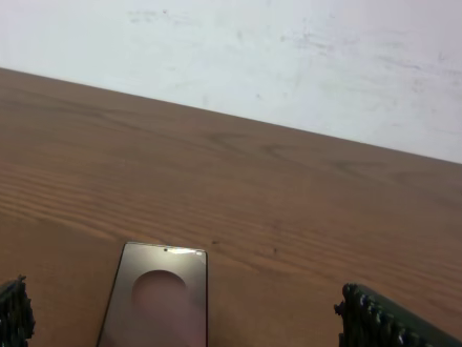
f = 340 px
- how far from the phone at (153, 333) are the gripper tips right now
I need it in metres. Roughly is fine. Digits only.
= 0.18
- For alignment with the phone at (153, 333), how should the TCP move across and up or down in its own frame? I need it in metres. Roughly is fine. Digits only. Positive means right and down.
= (-0.03, 0.14)
